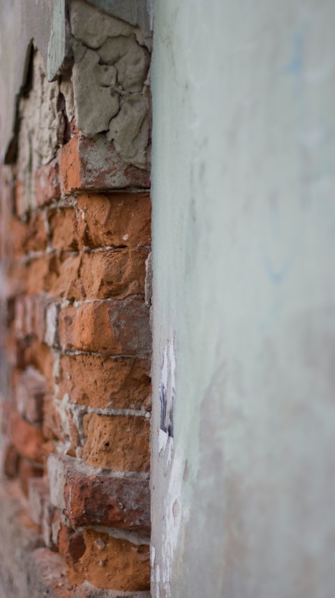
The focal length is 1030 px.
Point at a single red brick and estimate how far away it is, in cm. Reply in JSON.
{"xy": [98, 495], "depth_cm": 123.2}
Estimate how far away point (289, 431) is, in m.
0.912
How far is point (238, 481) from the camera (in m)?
0.967
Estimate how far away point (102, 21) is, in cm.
119.8
